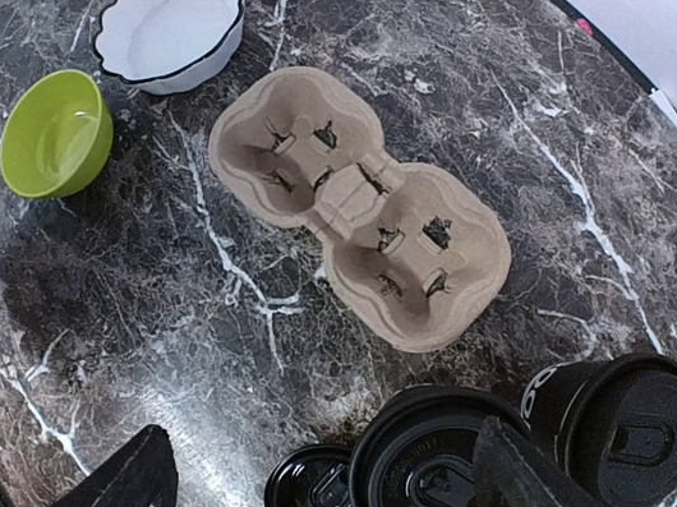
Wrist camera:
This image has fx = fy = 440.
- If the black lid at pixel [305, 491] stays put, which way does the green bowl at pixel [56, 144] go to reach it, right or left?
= right
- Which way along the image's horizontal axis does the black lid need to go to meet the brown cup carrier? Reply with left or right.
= right
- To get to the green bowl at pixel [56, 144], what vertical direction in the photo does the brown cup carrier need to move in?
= up
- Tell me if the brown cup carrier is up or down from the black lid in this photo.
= up
